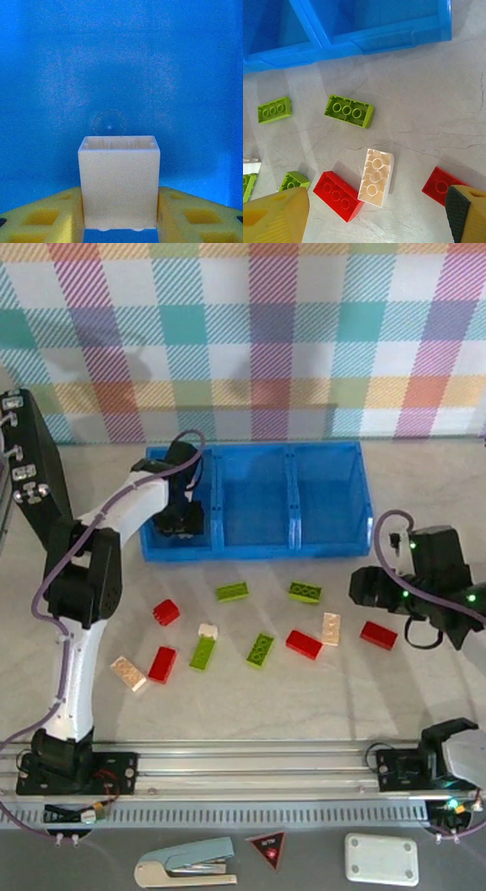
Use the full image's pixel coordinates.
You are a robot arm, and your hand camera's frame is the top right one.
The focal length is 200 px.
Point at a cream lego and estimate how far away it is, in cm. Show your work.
Location: (377, 177)
Edge pixels: (371, 203), (382, 151)
Apparent size = sqrt((382 - 371)**2 + (203 - 151)**2) = 53 px
True size ~ 6.3 cm
Depth = focal length * true size / apparent size = 200 * 6.3 / 53 = 23.8 cm
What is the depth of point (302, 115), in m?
0.320
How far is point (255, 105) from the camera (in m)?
0.363
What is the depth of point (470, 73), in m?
0.237
